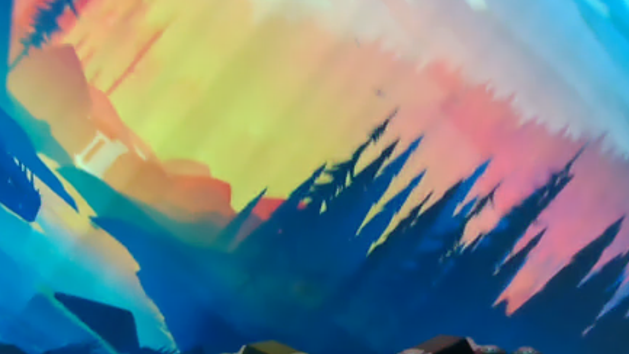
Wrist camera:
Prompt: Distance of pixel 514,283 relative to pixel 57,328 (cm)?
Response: 32.5

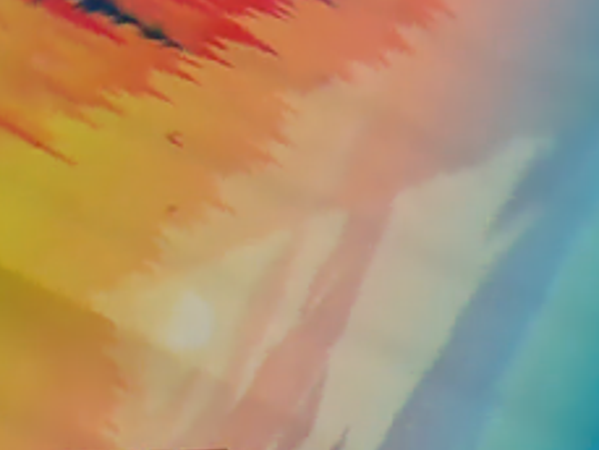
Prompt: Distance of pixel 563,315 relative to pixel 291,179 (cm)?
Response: 11.9

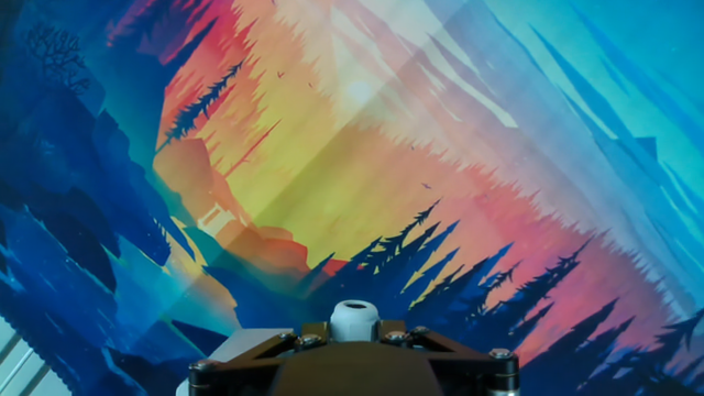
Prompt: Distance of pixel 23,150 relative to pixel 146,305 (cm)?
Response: 18.1

